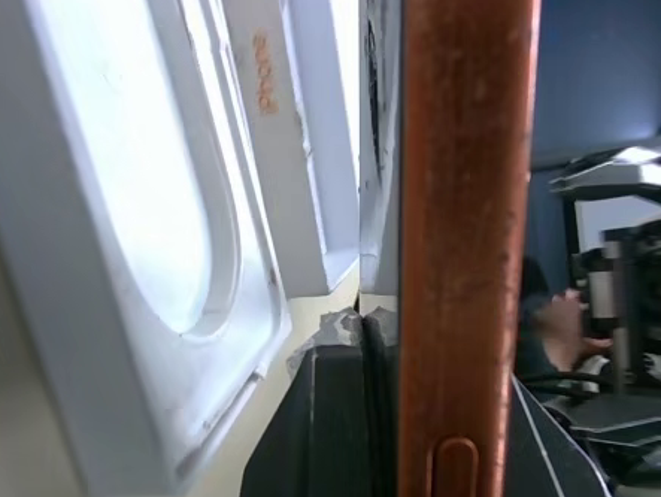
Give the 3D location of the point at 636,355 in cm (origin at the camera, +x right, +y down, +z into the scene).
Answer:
(12.7, 4.5, 24.0)

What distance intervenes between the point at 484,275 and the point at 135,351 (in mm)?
81

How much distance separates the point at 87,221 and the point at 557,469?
8.8cm

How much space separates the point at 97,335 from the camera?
0.374ft

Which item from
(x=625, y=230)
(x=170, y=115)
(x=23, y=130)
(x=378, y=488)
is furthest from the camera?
(x=625, y=230)

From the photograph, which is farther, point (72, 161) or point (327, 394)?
point (72, 161)

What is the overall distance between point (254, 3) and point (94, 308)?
0.512 ft

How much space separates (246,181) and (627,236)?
157mm

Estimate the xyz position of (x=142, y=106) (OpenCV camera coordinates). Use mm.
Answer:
(-52, -39, 164)

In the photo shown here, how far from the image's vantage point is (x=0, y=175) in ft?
0.353

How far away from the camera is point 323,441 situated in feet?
0.214

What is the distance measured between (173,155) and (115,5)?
4.3 cm

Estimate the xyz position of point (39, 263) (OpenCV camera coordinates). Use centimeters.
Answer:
(-5.6, 0.3, 11.1)

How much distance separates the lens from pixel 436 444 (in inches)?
2.20

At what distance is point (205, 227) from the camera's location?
0.192 meters

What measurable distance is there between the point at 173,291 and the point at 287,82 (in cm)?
11.1

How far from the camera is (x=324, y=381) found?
0.241 ft

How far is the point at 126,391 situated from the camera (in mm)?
117

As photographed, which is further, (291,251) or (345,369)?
(291,251)

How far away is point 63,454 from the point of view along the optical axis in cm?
12.5

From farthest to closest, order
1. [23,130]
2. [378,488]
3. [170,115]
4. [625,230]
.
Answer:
1. [625,230]
2. [170,115]
3. [23,130]
4. [378,488]

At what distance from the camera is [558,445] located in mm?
69
